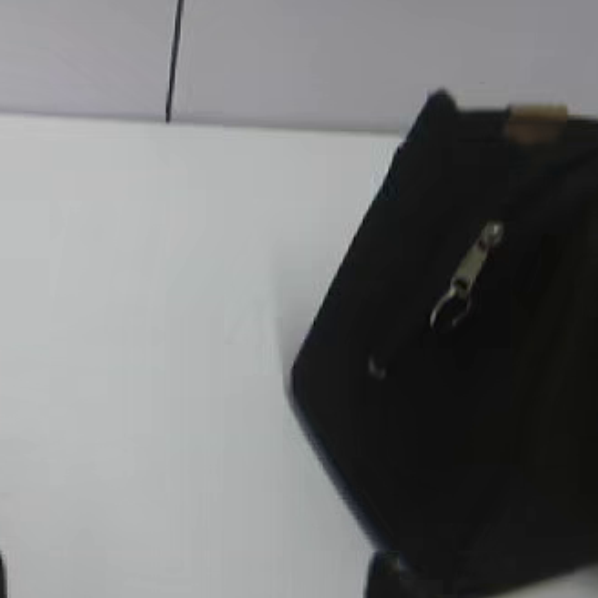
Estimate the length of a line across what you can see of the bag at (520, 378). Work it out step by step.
Physical size ≈ 21.0 cm
Edge pixels: (520, 108), (520, 584)
Size in the image = 584 - 108 = 476 px
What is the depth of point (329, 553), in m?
0.457
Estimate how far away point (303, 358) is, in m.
0.496
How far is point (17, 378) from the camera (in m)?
0.534
